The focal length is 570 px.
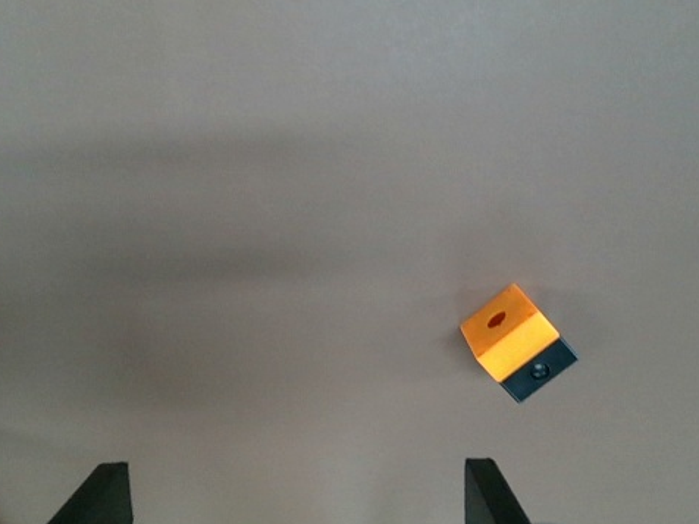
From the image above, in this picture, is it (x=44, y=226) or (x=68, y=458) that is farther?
(x=68, y=458)

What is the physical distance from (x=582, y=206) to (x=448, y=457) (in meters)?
0.311

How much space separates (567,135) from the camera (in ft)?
1.749

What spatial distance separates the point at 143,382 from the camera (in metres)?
0.602

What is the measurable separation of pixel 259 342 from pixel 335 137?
0.739 ft

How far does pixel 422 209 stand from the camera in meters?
0.551

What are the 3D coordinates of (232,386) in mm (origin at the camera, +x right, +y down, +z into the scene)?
(-125, 134, 607)

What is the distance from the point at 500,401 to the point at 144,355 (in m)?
0.385

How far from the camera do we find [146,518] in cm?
66.0

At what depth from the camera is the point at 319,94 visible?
51.4 cm

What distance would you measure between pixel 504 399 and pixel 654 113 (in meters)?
0.323

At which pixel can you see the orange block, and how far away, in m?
[508,335], 0.520 m

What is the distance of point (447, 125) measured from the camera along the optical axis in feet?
1.726

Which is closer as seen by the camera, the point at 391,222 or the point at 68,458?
the point at 391,222

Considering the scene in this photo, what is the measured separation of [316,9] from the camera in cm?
49.1

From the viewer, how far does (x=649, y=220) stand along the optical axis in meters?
0.562

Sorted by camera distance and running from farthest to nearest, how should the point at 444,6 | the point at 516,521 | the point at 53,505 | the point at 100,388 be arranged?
the point at 53,505 → the point at 100,388 → the point at 444,6 → the point at 516,521

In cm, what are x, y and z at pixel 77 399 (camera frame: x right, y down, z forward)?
(-29.5, 15.0, 60.6)
